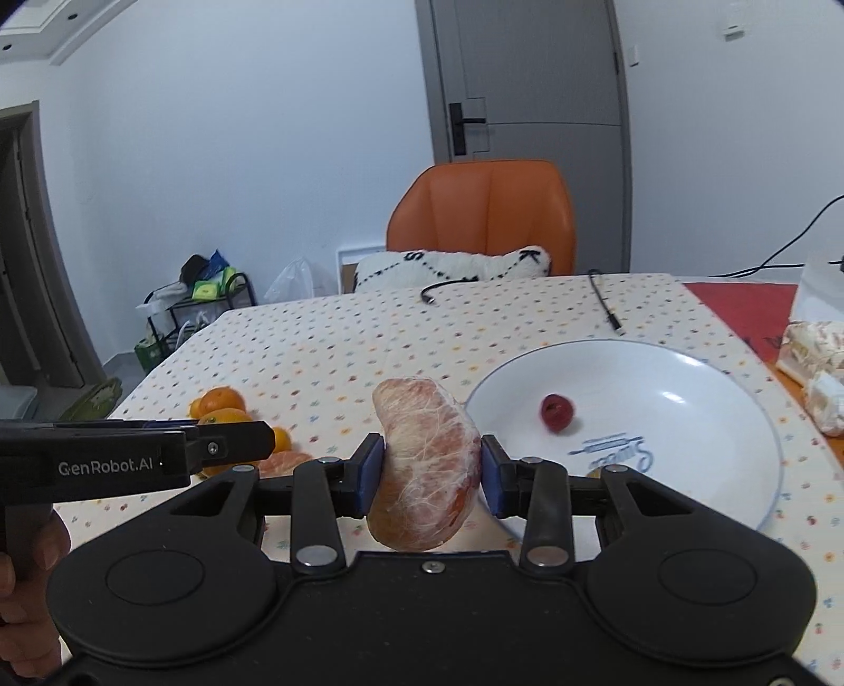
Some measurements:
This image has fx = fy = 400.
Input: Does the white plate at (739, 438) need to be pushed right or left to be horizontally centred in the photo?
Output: left
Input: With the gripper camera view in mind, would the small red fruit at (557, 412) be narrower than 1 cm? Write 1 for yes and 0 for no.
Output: 0
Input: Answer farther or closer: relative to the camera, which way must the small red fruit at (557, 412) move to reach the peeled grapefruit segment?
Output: closer
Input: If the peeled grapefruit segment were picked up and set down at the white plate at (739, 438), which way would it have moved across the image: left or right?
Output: right
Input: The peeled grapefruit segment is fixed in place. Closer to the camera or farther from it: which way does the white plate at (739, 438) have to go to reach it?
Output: closer
